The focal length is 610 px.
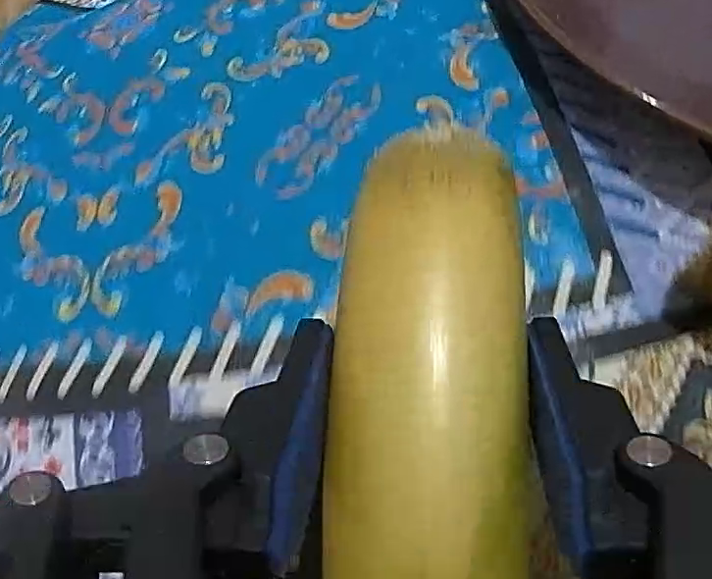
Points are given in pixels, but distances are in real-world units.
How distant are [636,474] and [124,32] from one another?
198mm

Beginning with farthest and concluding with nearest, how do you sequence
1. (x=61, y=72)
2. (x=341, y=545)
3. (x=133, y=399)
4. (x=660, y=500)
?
(x=61, y=72) > (x=133, y=399) > (x=341, y=545) > (x=660, y=500)

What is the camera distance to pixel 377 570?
89 mm

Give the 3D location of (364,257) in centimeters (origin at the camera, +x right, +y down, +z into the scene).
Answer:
(0.2, -0.6, 11.4)

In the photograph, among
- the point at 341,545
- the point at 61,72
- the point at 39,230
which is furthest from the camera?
the point at 61,72

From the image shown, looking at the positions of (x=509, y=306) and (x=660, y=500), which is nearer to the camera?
(x=660, y=500)

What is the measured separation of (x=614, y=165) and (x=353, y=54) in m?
0.08

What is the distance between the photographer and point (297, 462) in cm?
8.6

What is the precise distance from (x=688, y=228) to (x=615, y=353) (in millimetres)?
41

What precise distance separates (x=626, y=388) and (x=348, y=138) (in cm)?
9.5

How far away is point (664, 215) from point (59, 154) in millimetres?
175

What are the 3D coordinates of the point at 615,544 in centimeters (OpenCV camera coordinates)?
(3.1, 3.3, 6.6)

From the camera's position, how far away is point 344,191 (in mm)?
151

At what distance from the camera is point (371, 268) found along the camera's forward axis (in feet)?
0.36

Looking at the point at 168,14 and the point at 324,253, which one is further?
the point at 168,14

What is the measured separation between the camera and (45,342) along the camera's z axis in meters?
0.14

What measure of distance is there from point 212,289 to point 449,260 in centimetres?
6.4

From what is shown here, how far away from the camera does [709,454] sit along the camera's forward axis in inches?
4.44

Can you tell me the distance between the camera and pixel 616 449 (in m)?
0.08

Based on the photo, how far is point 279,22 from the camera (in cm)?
17.8

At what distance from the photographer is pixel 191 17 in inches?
7.17

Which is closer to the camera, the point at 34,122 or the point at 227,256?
the point at 227,256

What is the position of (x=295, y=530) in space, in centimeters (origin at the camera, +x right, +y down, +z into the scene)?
(-0.9, 3.4, 8.0)
